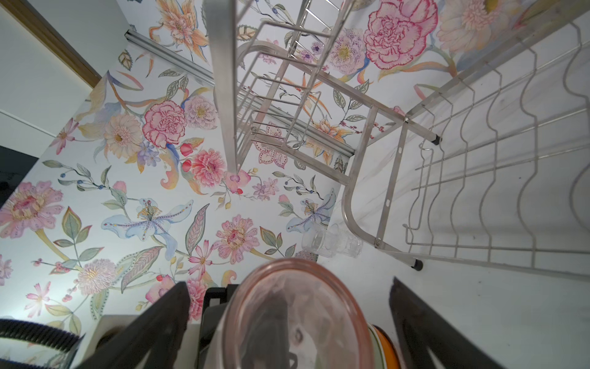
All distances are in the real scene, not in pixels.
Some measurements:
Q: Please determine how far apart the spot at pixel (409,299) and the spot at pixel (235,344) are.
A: 6.5 cm
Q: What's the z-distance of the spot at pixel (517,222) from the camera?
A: 23.6 cm
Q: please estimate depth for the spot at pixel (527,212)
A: 23.1 cm
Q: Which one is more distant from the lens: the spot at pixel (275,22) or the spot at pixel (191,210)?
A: the spot at pixel (191,210)
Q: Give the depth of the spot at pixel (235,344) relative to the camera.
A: 6.5 cm
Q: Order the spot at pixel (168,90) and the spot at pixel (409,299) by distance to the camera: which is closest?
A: the spot at pixel (409,299)
